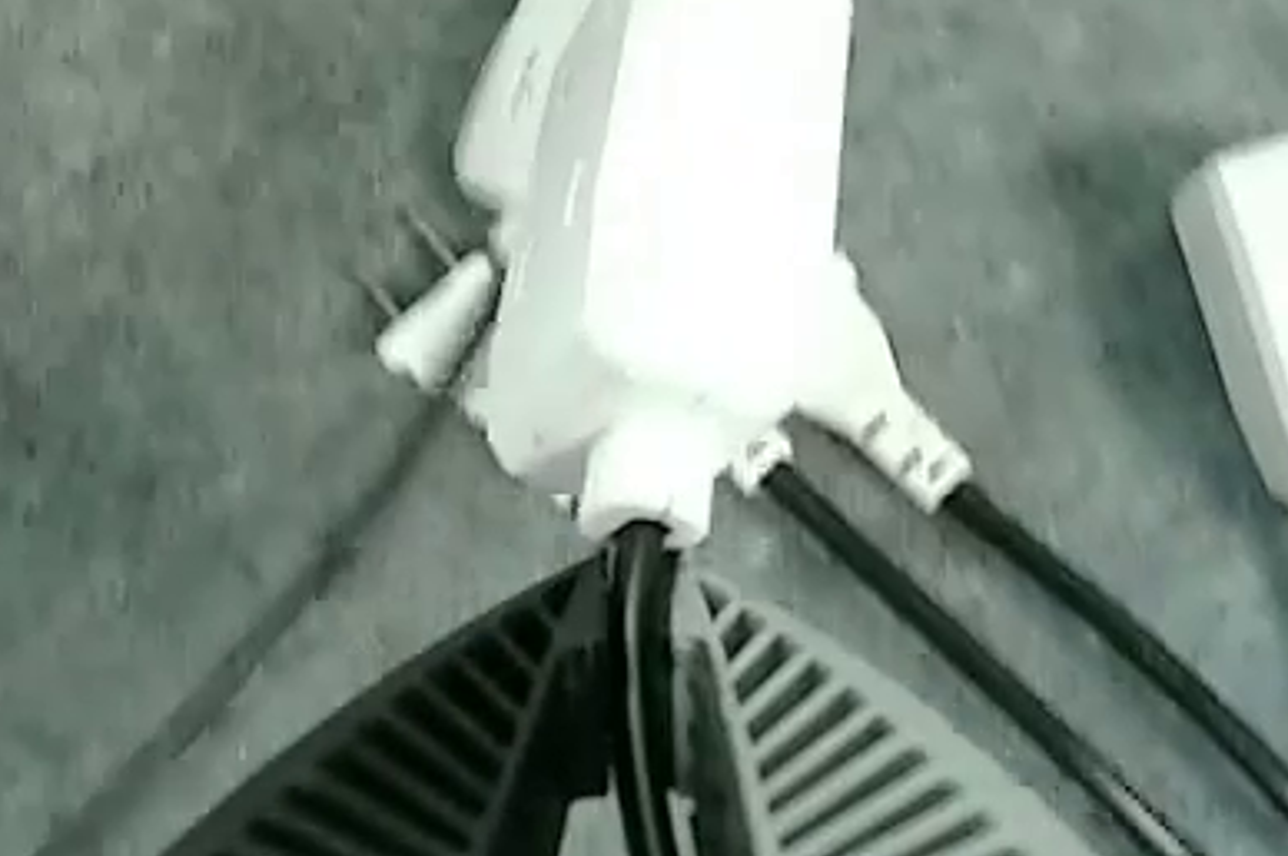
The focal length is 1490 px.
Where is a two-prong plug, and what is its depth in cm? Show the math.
Pixel: (429, 310)
Endpoints: (405, 376), (443, 236)
Apparent size = √((443 - 405)² + (376 - 236)²) = 145 px
Real size ≈ 2.4 cm
Distance from the camera = focal length · real size / apparent size = 1490 · 2.4 / 145 = 24.7 cm
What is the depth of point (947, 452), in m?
0.221
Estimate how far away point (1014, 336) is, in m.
0.228
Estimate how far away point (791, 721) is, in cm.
10.9
